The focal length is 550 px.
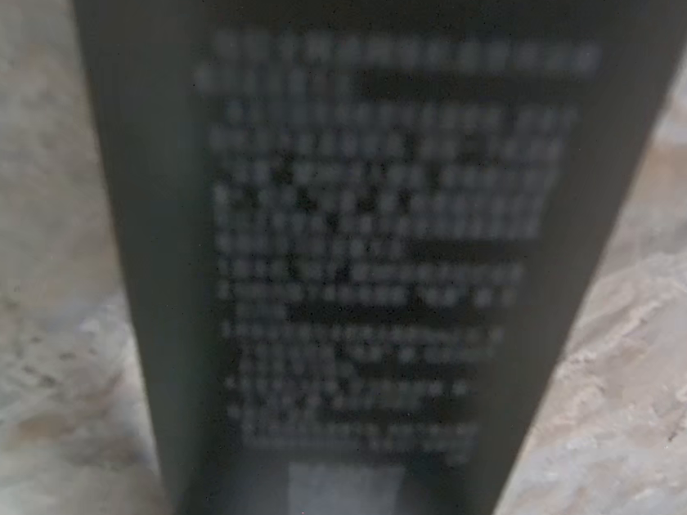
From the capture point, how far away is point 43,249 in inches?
2.31

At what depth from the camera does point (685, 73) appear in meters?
0.08

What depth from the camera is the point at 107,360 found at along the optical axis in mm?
69

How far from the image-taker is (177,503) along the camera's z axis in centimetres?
7.3

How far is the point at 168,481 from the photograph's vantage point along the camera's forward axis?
7.2 cm

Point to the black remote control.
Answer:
(397, 70)

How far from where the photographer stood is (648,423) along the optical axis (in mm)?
129

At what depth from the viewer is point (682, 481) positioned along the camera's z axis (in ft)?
0.51
